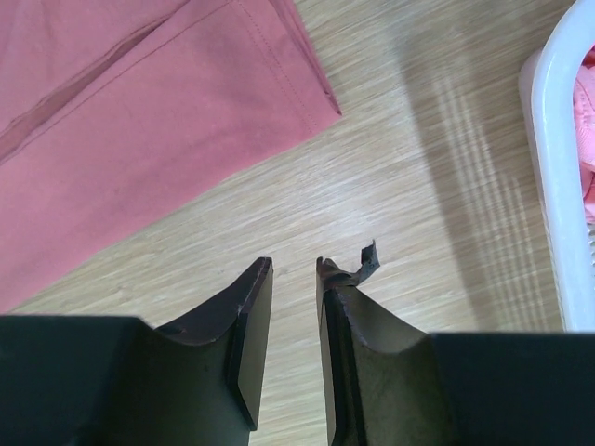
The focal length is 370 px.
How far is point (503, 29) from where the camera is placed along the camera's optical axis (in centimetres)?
21.3

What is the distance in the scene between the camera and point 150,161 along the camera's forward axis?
0.852 feet

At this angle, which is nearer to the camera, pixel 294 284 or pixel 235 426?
pixel 235 426

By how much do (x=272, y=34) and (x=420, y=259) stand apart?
192 millimetres

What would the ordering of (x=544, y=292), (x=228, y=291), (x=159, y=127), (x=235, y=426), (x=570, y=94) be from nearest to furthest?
(x=235, y=426)
(x=228, y=291)
(x=570, y=94)
(x=159, y=127)
(x=544, y=292)

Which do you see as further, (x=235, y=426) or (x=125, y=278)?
(x=125, y=278)

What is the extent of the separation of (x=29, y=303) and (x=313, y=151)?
28.9 centimetres

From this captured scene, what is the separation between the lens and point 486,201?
26.0 cm

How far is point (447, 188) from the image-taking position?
0.844ft

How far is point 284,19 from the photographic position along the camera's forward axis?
0.22 metres

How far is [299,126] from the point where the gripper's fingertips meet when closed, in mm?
126

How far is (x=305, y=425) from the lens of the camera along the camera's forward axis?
0.38 metres

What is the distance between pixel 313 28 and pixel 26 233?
27.2cm

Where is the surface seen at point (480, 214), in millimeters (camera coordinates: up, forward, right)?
(6, 265, 133)

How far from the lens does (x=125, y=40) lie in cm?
22.6

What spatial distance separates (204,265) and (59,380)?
272 mm

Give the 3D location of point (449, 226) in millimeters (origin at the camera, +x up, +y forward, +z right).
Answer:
(-3, 270, 112)

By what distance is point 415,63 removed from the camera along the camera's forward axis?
0.734ft

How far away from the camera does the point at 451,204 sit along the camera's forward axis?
0.862 ft

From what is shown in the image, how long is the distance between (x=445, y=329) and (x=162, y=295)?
0.25m

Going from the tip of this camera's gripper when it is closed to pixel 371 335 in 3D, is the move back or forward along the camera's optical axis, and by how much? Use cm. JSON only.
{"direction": "back", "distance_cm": 7.6}

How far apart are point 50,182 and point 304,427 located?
0.33 m

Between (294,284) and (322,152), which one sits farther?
(294,284)

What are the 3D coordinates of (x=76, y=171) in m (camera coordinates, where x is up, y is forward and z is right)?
(0.038, 0.266, -0.164)

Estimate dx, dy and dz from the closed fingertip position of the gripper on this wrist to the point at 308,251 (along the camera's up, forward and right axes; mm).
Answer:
(-5, 136, 10)

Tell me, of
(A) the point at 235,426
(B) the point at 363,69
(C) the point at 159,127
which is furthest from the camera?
(C) the point at 159,127

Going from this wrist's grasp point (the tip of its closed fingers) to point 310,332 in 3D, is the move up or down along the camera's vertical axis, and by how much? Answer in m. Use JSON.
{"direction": "down", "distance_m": 0.079}
